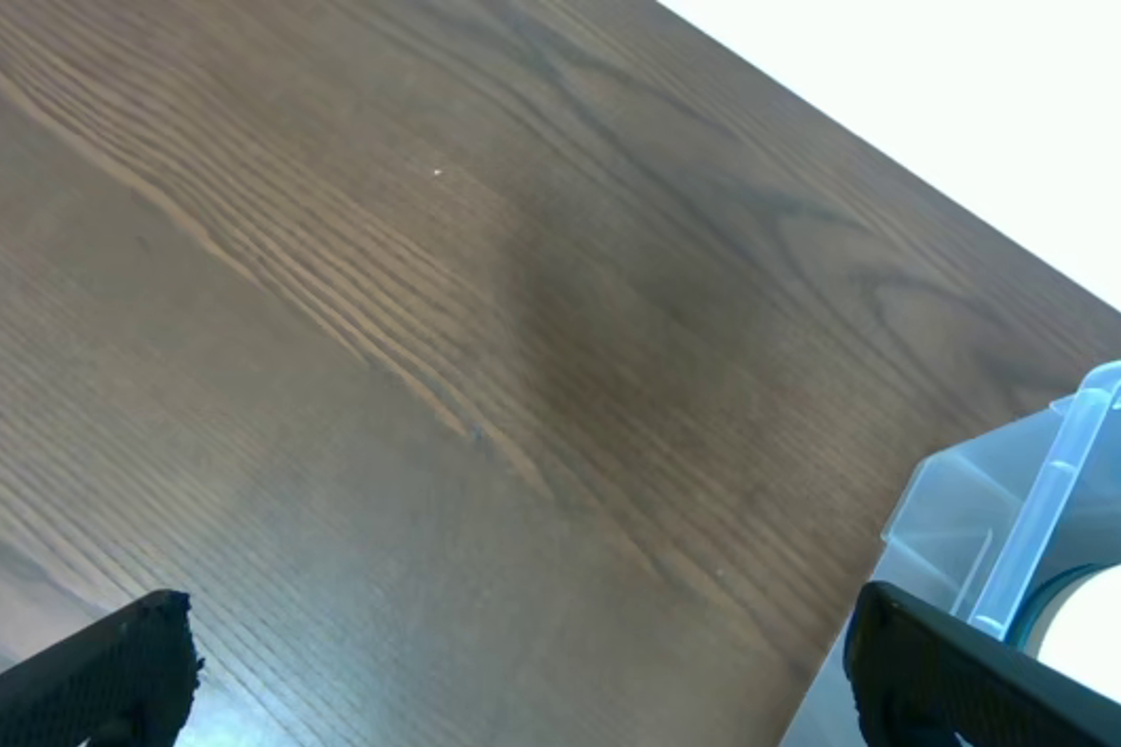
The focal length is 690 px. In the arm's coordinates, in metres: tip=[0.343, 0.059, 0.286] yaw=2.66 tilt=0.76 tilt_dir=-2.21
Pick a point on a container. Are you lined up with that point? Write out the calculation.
Container: at (1043, 499)
Spot straight below the gripper: (422, 596)
Gap right in the picture ≈ 0.256 m
Gap up in the picture ≈ 0.042 m
Picture right, in the arm's axes = (cos(yaw), sin(yaw)) = (cos(2.66), sin(2.66)) = (-0.886, 0.463)
Picture up, in the arm's axes = (-sin(yaw), cos(yaw)) = (-0.463, -0.886)
Move = gap right · picture right + gap up · picture up = 0.256 · (-0.886, 0.463) + 0.042 · (-0.463, -0.886) = (-0.246, 0.081) m
New position = tip + move = (0.343, 0.059) + (-0.246, 0.081) = (0.097, 0.140) m
Length of the move = √((-0.246)² + 0.081²) = 0.259 m
Lined up (within 0.02 m)? 0.259 ≥ 0.02, so no
